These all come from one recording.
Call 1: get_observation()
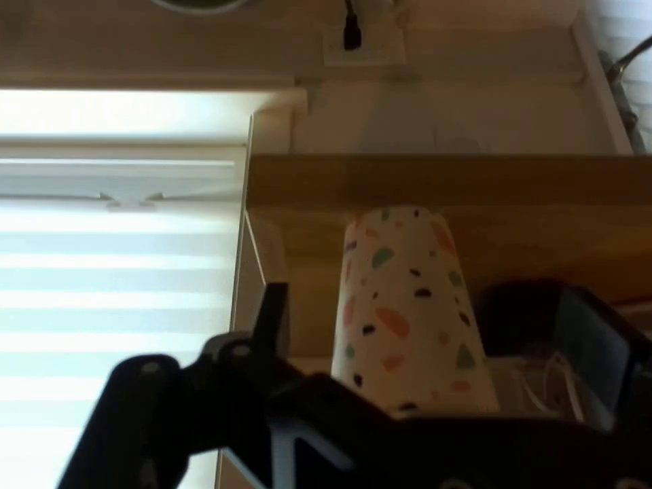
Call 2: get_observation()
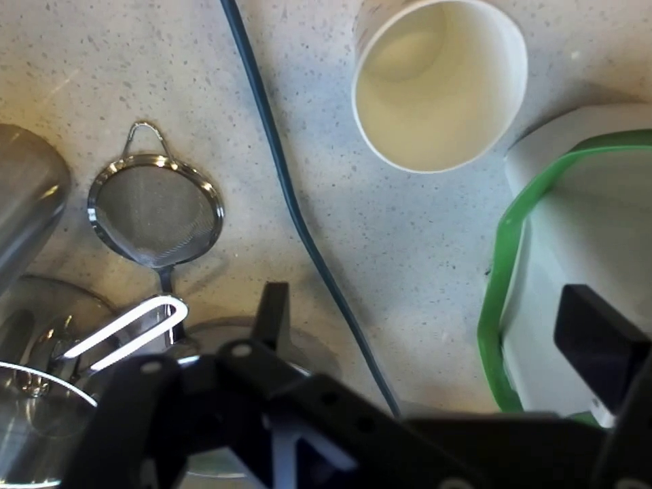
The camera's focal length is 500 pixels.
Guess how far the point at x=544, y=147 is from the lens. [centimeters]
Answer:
33.4 cm
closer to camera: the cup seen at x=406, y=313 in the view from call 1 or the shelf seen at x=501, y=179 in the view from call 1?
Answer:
the cup
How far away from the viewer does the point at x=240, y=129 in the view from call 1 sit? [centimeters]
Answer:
77.0 cm
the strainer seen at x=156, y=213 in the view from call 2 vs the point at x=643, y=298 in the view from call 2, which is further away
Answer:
the strainer seen at x=156, y=213 in the view from call 2
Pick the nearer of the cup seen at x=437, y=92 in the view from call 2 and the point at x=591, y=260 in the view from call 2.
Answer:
the point at x=591, y=260 in the view from call 2
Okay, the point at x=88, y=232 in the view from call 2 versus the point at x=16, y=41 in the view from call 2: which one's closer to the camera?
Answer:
the point at x=16, y=41 in the view from call 2
